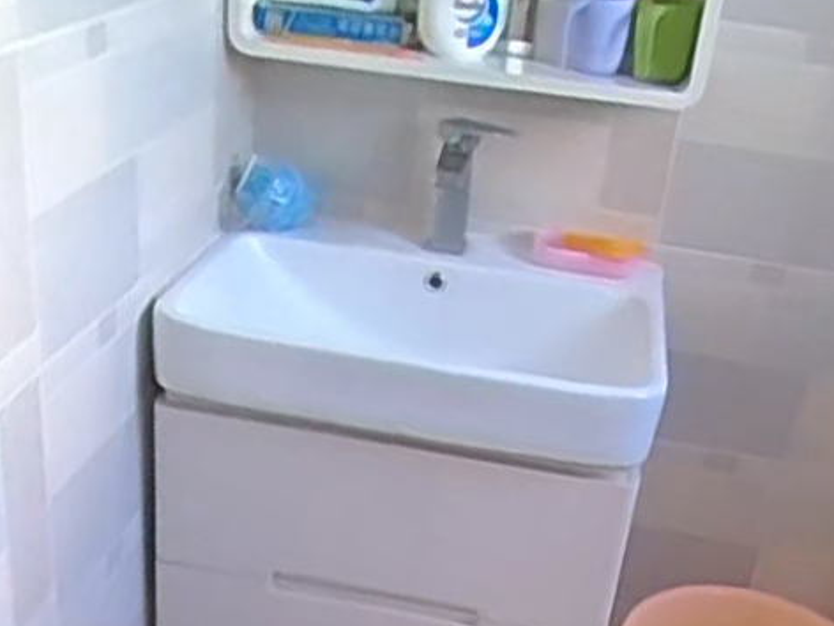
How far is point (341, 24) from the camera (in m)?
1.601
